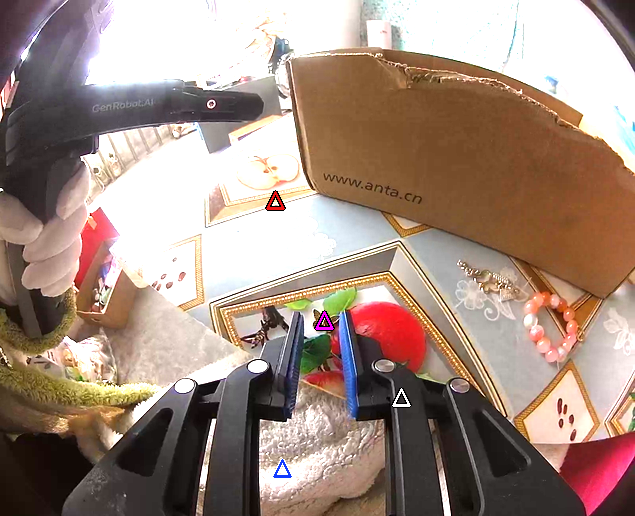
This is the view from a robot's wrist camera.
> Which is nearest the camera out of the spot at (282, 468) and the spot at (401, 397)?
The spot at (401, 397).
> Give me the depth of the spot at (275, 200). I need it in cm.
20.3cm.
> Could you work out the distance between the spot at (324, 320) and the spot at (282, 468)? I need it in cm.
8.3cm.
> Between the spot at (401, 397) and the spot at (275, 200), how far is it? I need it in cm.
18.2cm.
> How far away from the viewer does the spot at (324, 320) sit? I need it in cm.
13.1cm.
